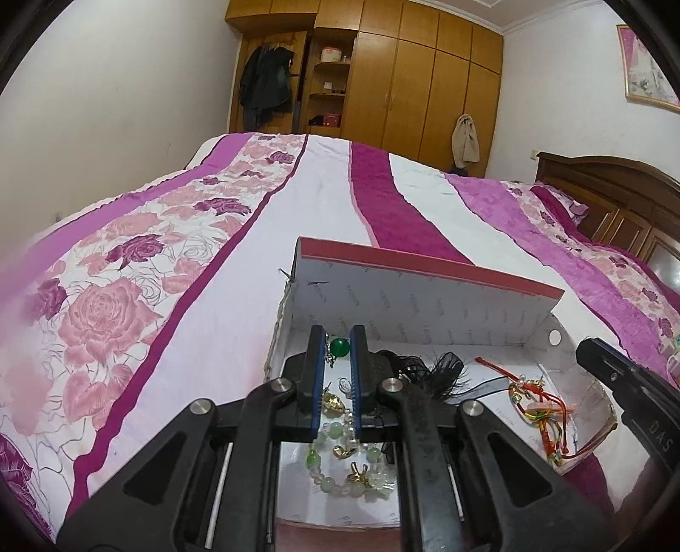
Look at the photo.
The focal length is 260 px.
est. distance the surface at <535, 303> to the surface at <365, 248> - 18.6 centimetres
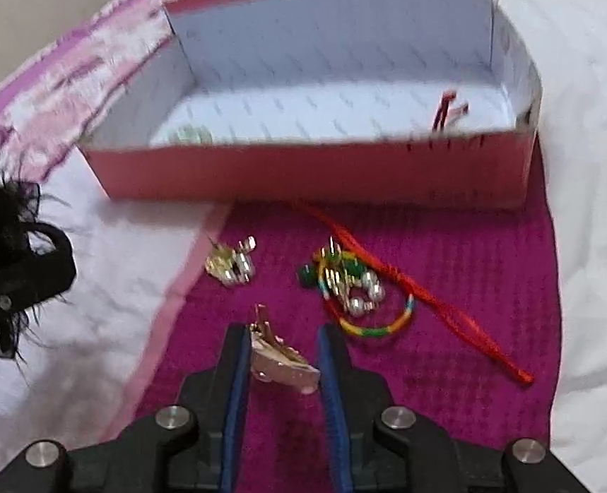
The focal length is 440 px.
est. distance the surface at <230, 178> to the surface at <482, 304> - 14.6 centimetres
